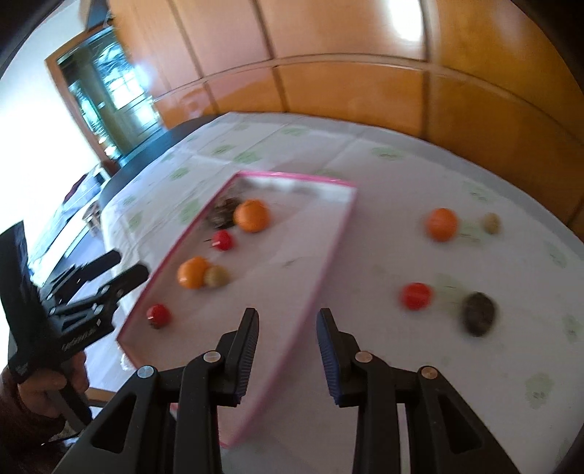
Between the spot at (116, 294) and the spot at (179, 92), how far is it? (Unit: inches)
roughly 41.7in
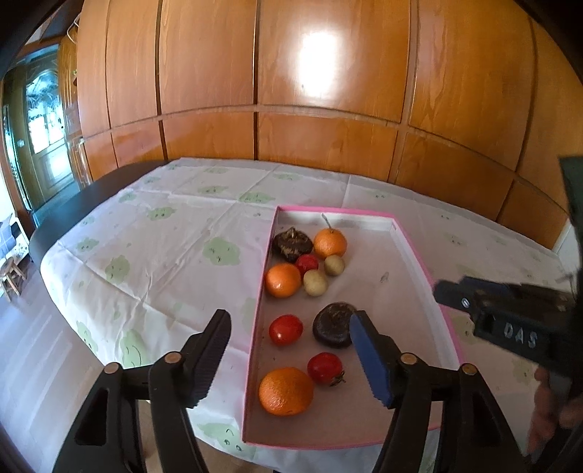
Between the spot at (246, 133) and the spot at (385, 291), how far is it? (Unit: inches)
roughly 21.3in
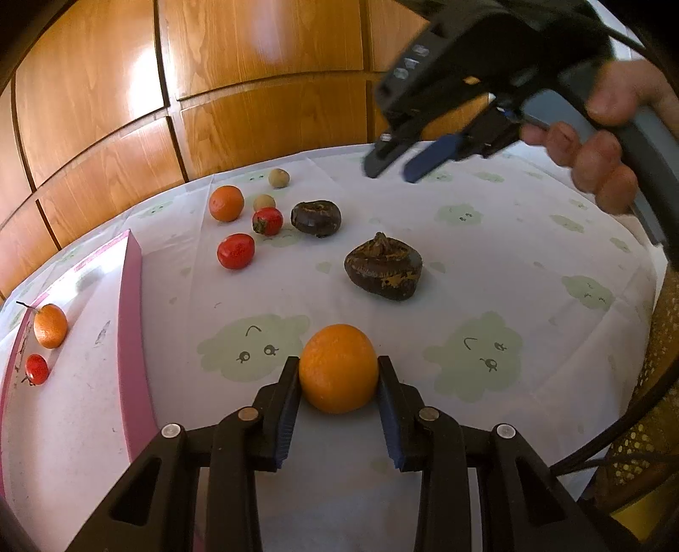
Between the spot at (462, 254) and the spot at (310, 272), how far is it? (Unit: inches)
roughly 4.7in
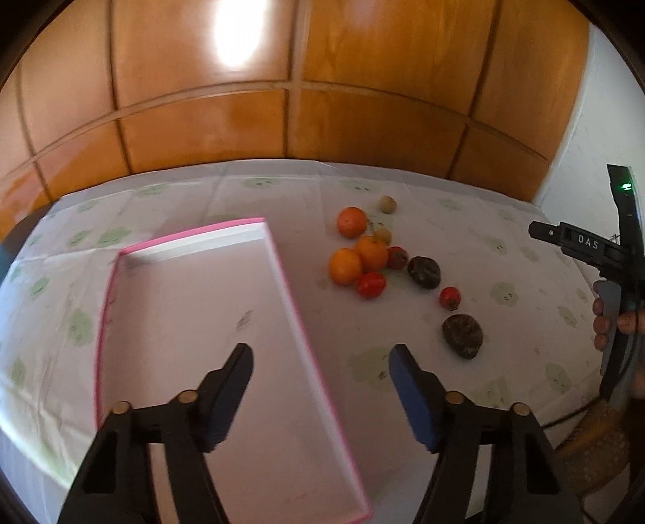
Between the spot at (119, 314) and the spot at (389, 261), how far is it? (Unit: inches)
roughly 12.1in
